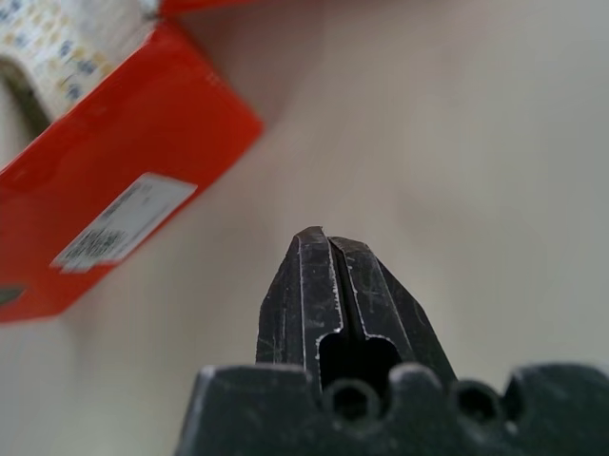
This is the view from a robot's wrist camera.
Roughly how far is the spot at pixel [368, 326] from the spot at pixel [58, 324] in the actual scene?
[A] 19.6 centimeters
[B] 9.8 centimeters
A
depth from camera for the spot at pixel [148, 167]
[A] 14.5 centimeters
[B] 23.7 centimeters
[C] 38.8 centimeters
A
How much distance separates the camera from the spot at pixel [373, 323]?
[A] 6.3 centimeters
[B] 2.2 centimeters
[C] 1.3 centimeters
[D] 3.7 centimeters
A
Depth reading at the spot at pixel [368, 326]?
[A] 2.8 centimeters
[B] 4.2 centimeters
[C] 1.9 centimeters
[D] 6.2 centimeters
D
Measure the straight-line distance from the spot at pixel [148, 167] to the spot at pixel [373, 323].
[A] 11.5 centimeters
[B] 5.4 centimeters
A
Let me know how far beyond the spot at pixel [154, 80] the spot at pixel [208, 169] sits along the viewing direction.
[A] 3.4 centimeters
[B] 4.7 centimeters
B
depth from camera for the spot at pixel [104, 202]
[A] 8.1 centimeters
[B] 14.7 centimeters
B
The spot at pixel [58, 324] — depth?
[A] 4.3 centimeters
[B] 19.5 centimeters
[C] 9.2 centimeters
B
